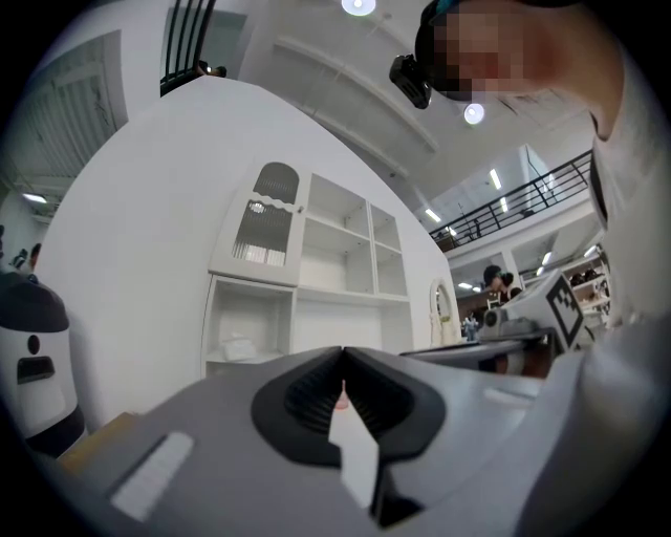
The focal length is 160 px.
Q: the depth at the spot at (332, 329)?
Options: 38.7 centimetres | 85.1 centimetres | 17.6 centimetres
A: 85.1 centimetres
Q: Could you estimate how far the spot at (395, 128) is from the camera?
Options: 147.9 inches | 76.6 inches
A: 147.9 inches
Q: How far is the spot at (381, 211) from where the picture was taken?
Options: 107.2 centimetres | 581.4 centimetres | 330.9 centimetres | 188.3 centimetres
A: 107.2 centimetres
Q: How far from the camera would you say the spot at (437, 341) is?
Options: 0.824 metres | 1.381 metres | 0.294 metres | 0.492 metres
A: 1.381 metres
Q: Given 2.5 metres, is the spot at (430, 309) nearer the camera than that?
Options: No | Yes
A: Yes
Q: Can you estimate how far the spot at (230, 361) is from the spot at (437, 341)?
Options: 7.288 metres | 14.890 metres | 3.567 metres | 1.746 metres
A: 1.746 metres
